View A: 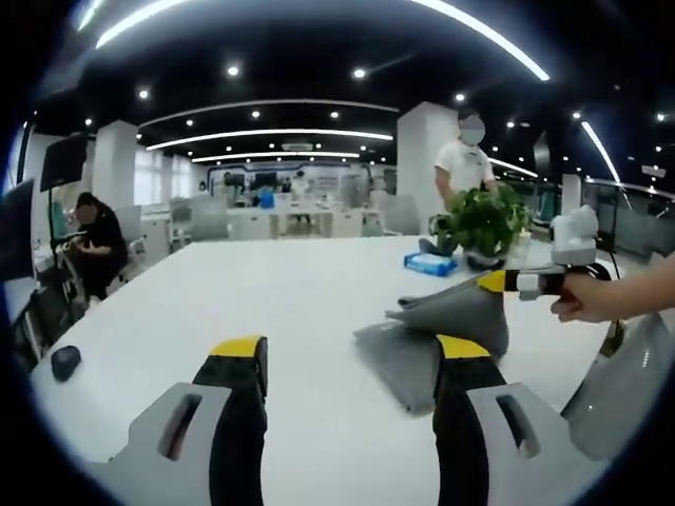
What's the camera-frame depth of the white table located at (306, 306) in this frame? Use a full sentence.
In camera coordinates, the white table located at (306, 306) has a depth of 0.47 m.
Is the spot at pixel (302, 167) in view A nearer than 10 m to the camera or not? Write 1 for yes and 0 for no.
1
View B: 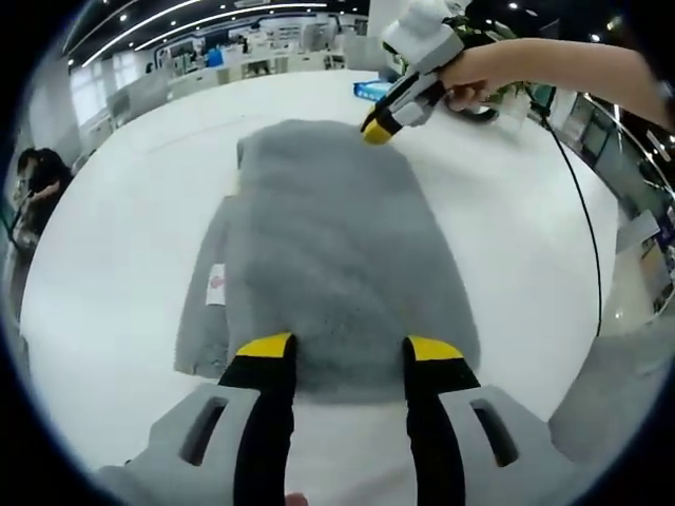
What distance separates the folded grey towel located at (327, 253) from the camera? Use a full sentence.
From the viewpoint of this photo, the folded grey towel located at (327, 253) is 0.15 m away.
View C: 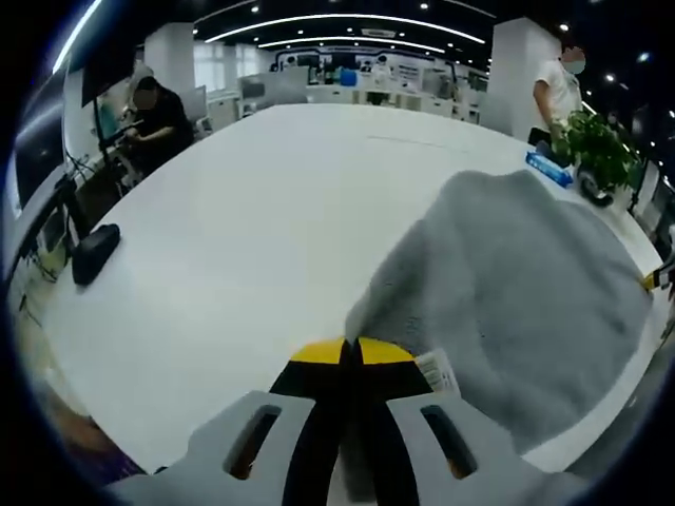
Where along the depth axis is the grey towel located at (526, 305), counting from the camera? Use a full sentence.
From the look of it, the grey towel located at (526, 305) is 0.13 m from the camera.
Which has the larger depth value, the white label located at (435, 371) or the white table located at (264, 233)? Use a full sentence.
Of the white label located at (435, 371) and the white table located at (264, 233), the camera is farther from the white table.
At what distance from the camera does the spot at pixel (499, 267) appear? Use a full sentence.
The distance from the camera to the spot at pixel (499, 267) is 0.15 m.
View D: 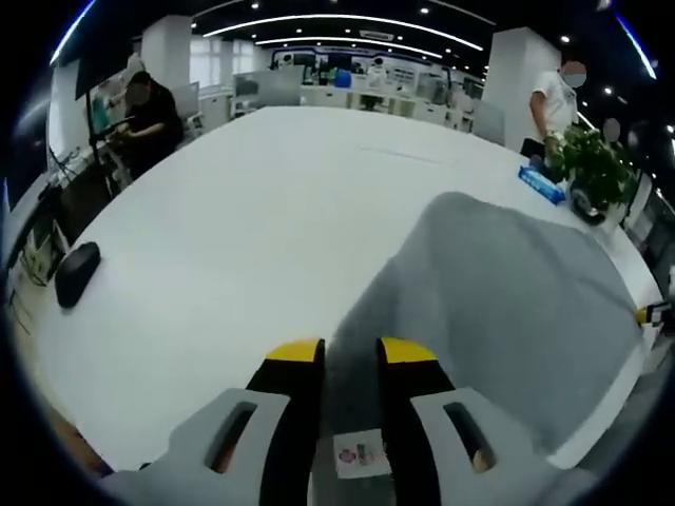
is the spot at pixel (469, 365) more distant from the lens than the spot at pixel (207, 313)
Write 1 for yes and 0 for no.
0
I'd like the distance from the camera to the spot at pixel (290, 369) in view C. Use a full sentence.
The spot at pixel (290, 369) in view C is at a depth of 0.08 m.
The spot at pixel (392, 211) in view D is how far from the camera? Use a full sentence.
The spot at pixel (392, 211) in view D lies at roughly 0.27 m from the camera.
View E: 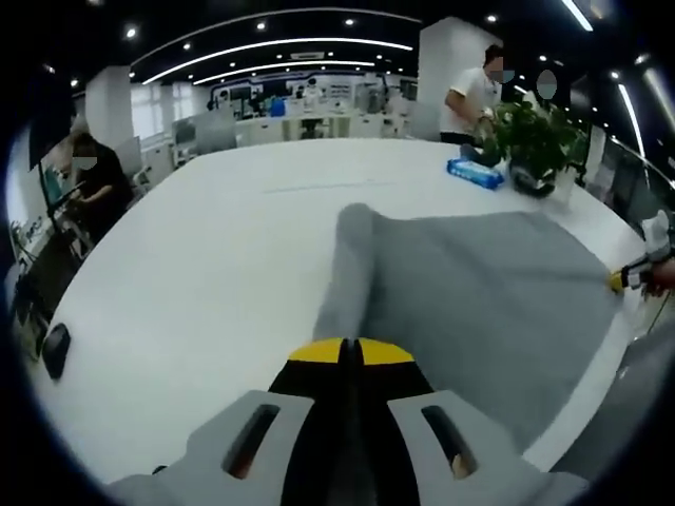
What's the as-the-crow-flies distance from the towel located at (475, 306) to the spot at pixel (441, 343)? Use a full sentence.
distance from the towel located at (475, 306) to the spot at pixel (441, 343) is roughly 0.07 m
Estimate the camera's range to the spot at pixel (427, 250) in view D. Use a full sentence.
From the lens, the spot at pixel (427, 250) in view D is about 0.22 m away.
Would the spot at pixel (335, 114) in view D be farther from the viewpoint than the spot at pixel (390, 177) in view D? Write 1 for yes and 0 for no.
1
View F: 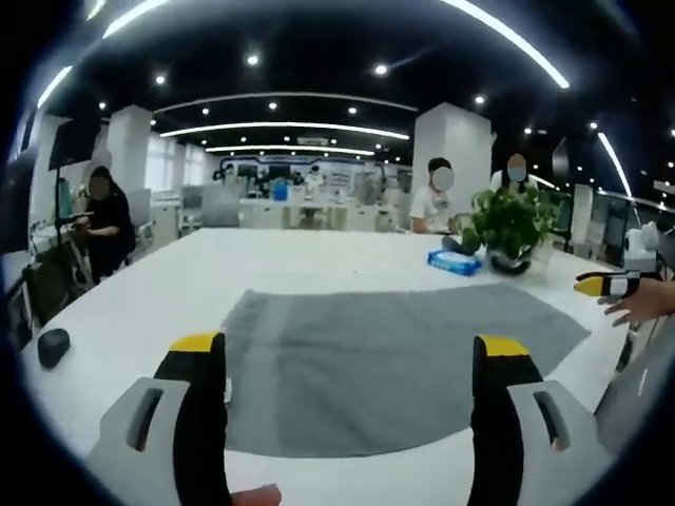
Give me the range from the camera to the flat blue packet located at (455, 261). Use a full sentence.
The distance between the lens and the flat blue packet located at (455, 261) is 0.63 m.
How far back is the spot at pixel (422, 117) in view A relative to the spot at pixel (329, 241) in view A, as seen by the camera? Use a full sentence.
The distance from the camera to the spot at pixel (422, 117) in view A exceeds that to the spot at pixel (329, 241) in view A by 2.23 m.
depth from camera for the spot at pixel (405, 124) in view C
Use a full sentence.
The estimated depth of the spot at pixel (405, 124) in view C from the camera is 0.58 m.
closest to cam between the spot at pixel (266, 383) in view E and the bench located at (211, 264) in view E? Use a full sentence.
In the depth comparison of the spot at pixel (266, 383) in view E and the bench located at (211, 264) in view E, the closer one is the spot at pixel (266, 383) in view E.
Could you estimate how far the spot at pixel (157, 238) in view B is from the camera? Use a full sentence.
Looking through the camera, the spot at pixel (157, 238) in view B is about 0.16 m away.
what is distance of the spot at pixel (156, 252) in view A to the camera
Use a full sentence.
The depth of the spot at pixel (156, 252) in view A is 2.21 m.
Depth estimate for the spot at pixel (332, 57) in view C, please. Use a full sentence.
The spot at pixel (332, 57) in view C has a depth from the camera of 4.16 m.
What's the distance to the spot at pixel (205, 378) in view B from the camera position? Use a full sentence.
From the look of it, the spot at pixel (205, 378) in view B is 0.10 m from the camera.
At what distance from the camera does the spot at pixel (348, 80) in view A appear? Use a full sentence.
The range from the camera to the spot at pixel (348, 80) in view A is 2.99 m.
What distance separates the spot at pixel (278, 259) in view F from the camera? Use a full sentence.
In camera coordinates, the spot at pixel (278, 259) in view F has a depth of 0.65 m.
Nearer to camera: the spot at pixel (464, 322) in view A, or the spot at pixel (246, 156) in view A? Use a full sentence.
Between the spot at pixel (464, 322) in view A and the spot at pixel (246, 156) in view A, the one more in the foreground is the spot at pixel (464, 322) in view A.
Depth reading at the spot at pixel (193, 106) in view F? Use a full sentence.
The distance between the lens and the spot at pixel (193, 106) in view F is 3.17 m.
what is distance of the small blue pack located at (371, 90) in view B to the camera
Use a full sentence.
The camera is separated from the small blue pack located at (371, 90) in view B by 0.44 m.
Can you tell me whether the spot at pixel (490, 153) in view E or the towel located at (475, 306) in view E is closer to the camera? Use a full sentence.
From the camera's viewpoint, the closer of the spot at pixel (490, 153) in view E and the towel located at (475, 306) in view E is the towel located at (475, 306) in view E.
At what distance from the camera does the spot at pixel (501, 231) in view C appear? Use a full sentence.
From where the picture was taken, the spot at pixel (501, 231) in view C is about 0.18 m away.
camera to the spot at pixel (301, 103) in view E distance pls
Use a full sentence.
From the lens, the spot at pixel (301, 103) in view E is about 2.67 m away.
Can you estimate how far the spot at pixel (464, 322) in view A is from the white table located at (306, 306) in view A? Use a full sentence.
Taking depth into account, the white table located at (306, 306) in view A and the spot at pixel (464, 322) in view A are 0.33 m apart.
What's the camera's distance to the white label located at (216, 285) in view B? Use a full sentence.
The white label located at (216, 285) in view B is at a depth of 0.14 m.
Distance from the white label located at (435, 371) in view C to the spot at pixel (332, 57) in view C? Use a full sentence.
As the crow flies, the spot at pixel (332, 57) in view C to the white label located at (435, 371) in view C is 6.26 m.
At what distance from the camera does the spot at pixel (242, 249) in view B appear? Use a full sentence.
The depth of the spot at pixel (242, 249) in view B is 0.15 m.
